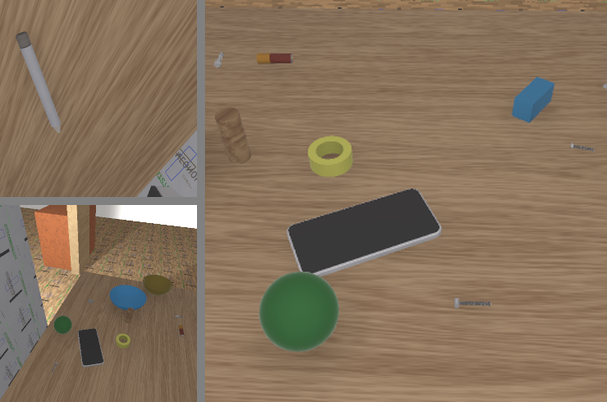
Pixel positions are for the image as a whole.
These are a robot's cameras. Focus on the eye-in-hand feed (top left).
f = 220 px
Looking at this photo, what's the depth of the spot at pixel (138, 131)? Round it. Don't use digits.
Ten inches
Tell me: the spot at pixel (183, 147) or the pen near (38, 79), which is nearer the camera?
The pen near (38, 79)
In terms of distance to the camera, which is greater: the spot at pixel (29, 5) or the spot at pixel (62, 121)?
The spot at pixel (62, 121)
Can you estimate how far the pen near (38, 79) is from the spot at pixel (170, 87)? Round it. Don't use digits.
Five inches
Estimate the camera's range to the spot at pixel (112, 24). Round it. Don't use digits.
Eight inches
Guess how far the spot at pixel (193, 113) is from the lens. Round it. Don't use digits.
Ten inches
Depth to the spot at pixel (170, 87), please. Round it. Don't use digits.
Nine inches
